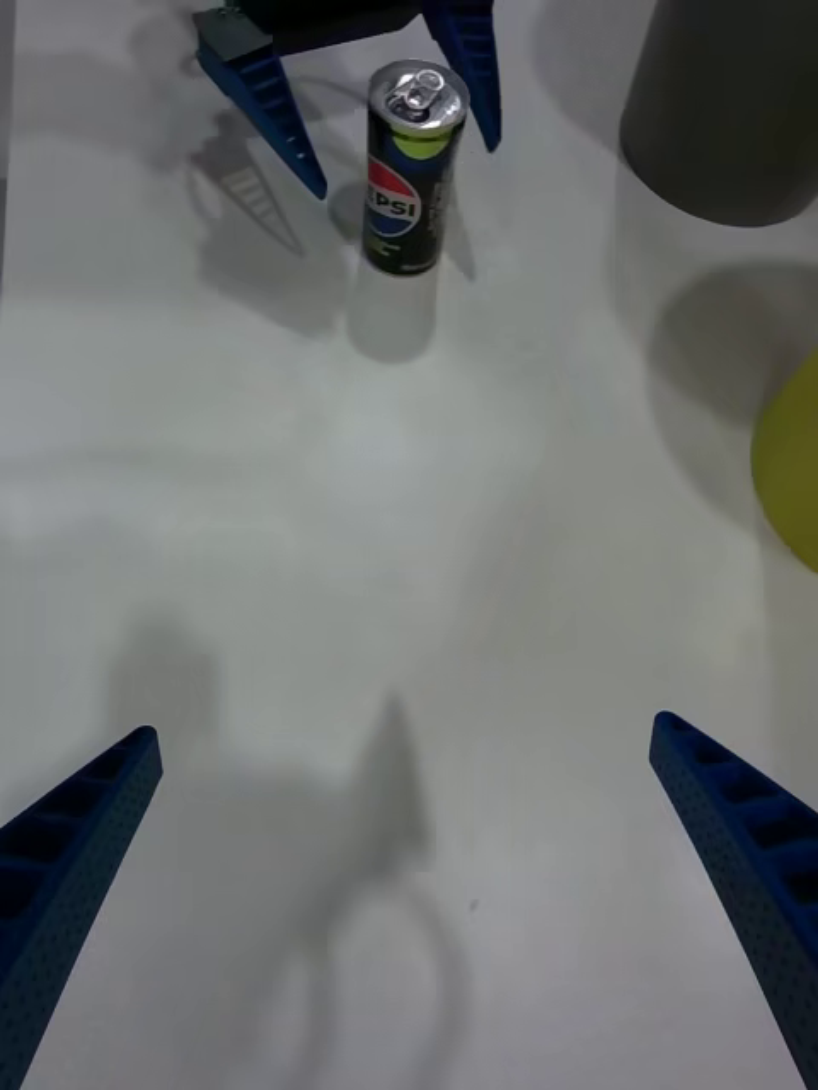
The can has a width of 44 millimeters.
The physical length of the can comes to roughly 110 millimeters.
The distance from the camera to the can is 314 millimeters.
